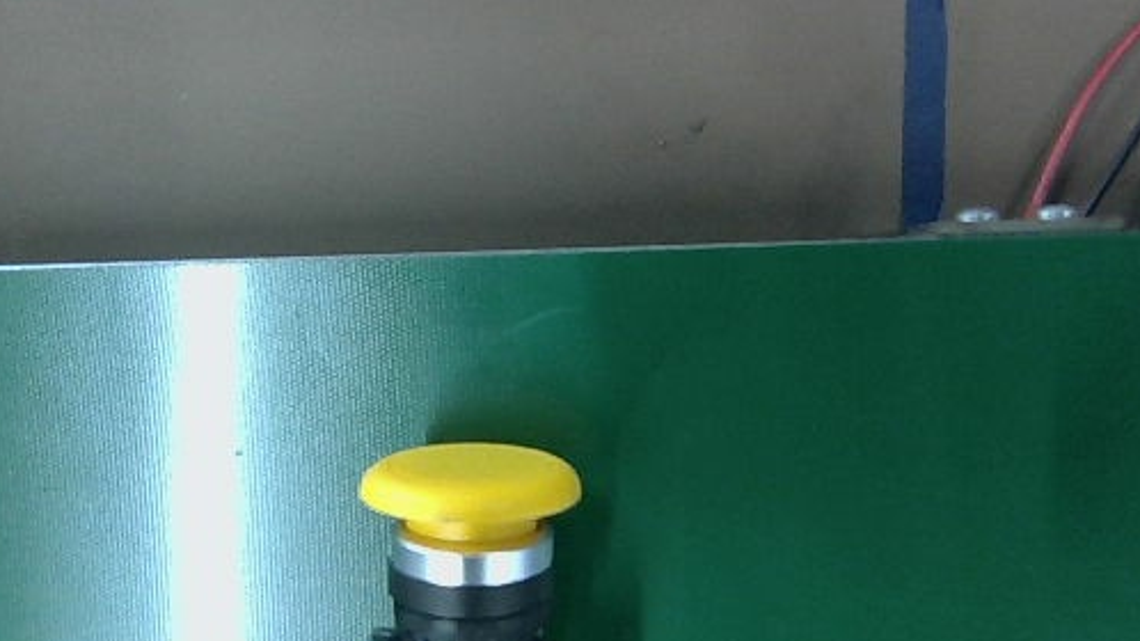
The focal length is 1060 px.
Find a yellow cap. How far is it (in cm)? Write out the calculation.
Pixel: (458, 495)
Edge pixels: (360, 495), (580, 495)
Apparent span = 580 - 360 = 220 px
Real span: about 4.1 cm
Distance from the camera = focal length * real span / apparent span = 1060 * 4.1 / 220 = 19.8 cm
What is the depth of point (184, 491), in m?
0.219
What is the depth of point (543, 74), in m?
0.274
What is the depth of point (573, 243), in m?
0.275
